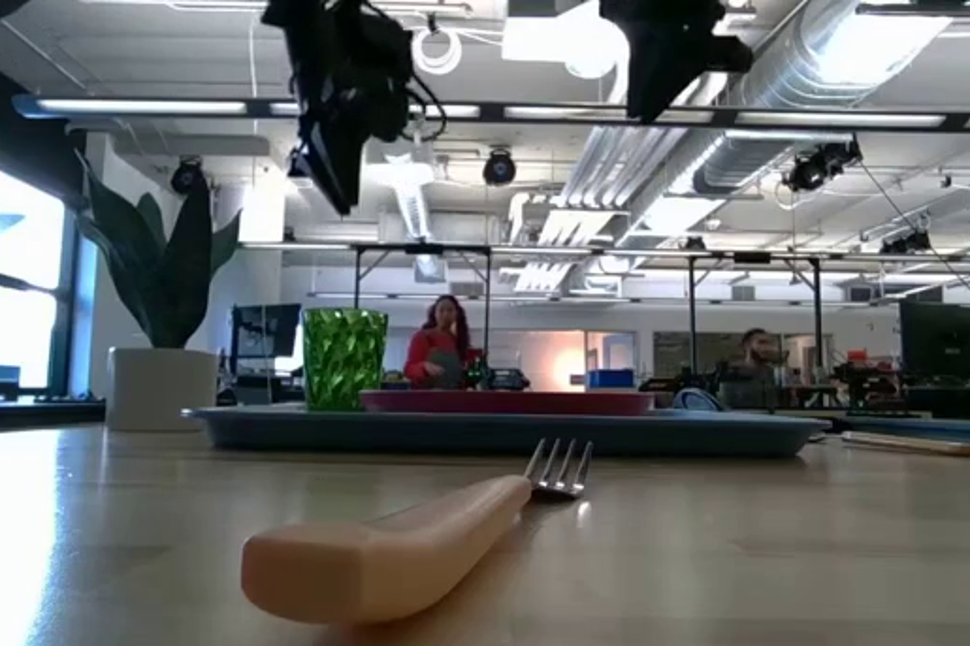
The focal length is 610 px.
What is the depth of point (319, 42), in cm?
59.3
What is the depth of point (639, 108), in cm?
52.6
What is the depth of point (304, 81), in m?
0.59
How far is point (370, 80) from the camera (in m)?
0.53
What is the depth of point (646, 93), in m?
0.52
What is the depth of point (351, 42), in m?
0.64
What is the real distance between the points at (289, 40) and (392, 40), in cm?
10.7
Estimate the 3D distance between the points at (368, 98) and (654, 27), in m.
0.27
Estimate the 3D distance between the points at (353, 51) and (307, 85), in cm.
7.9
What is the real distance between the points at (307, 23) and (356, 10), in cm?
6.5
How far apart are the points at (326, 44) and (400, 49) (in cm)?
9.0
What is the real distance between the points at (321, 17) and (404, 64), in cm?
10.0
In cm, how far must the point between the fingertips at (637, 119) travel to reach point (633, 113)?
1.2
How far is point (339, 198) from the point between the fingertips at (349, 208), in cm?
1.7
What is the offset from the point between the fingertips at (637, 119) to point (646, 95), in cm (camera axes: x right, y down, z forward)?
0.2, -1.3, -2.1
